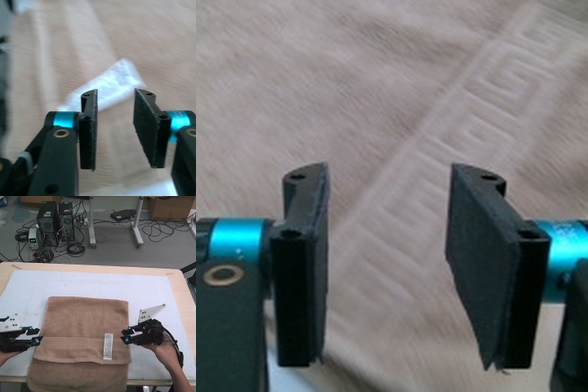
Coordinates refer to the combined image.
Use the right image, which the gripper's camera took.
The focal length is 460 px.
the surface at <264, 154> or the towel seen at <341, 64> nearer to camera surface at <264, 154>
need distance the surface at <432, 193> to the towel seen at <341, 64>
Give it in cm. 9.3
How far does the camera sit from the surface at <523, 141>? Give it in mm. 233
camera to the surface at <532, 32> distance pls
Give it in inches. 11.1
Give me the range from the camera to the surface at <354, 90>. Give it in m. 0.238
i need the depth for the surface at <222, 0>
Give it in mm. 252
